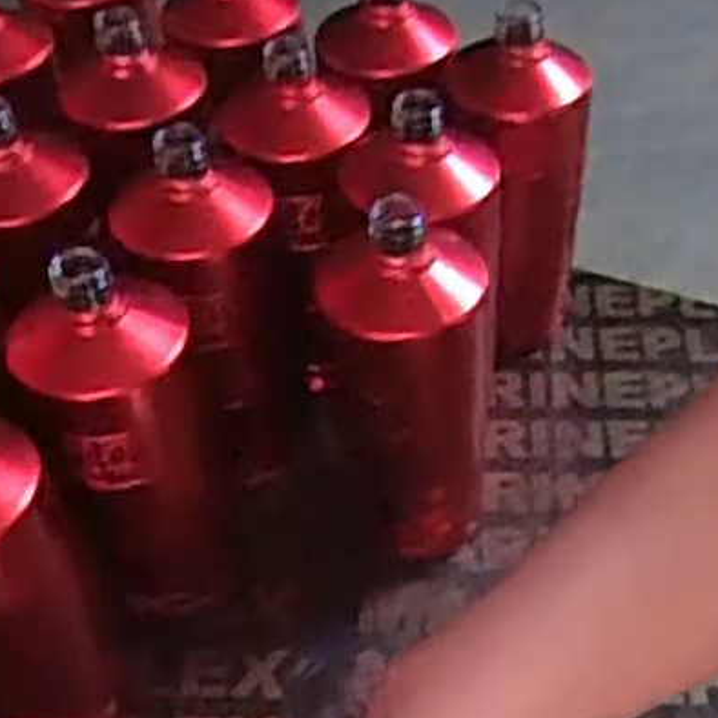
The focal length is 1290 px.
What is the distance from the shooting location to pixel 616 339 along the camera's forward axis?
834mm

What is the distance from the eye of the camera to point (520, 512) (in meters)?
0.727

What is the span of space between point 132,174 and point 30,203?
0.217ft

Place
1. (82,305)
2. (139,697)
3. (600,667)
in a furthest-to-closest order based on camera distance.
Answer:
(139,697), (82,305), (600,667)

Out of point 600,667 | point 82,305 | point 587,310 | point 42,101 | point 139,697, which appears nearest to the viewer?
point 600,667

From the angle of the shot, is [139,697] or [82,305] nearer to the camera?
[82,305]

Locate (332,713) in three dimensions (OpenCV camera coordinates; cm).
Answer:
(-1.4, 18.0, 64.1)

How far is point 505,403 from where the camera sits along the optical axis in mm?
800

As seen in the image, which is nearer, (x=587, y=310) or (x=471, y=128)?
(x=471, y=128)

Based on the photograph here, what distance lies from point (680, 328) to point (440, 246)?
0.879ft

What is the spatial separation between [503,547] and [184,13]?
0.363m

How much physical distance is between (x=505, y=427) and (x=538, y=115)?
182 millimetres

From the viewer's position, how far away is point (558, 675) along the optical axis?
35.1 cm

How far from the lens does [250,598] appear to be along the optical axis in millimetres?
690

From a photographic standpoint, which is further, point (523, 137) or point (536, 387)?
point (536, 387)

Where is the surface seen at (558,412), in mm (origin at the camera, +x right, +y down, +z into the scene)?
(122, 33, 784)

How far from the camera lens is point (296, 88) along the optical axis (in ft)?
2.272

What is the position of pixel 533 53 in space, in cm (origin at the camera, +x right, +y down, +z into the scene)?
(9.3, -16.0, 70.7)

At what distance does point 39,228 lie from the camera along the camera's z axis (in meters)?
0.665

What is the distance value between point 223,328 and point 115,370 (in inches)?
4.16

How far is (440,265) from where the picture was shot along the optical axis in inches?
23.76

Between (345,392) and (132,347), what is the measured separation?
0.833 ft

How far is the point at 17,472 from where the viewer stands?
1.780 ft
